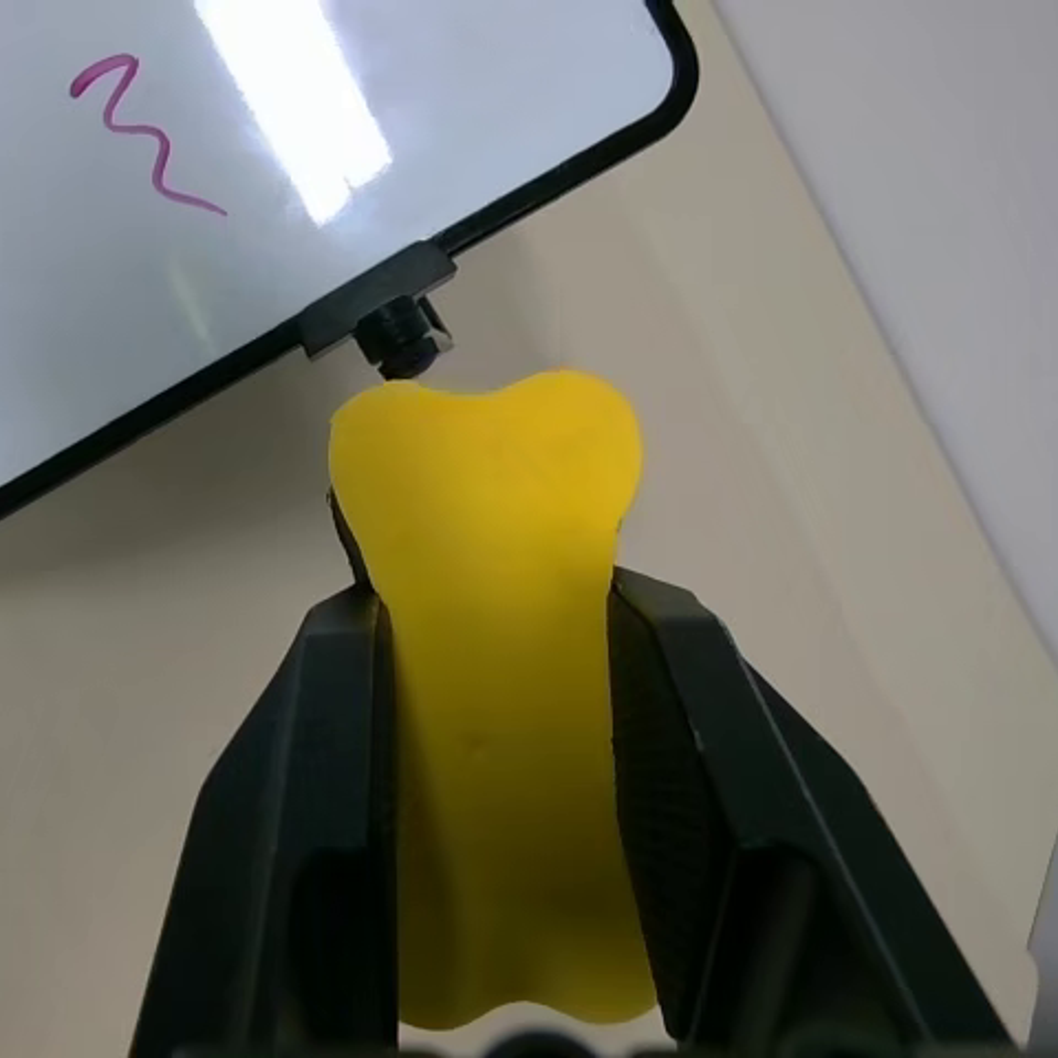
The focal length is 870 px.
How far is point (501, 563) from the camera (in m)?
0.090
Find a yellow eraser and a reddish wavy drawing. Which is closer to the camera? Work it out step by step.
Yellow eraser: pixel (483, 616), depth ≈ 8.9 cm
Reddish wavy drawing: pixel (164, 148), depth ≈ 15.9 cm
Depths: 8.9 < 15.9
Closer to the camera: yellow eraser
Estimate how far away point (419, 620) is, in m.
0.088
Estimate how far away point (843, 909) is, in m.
0.057
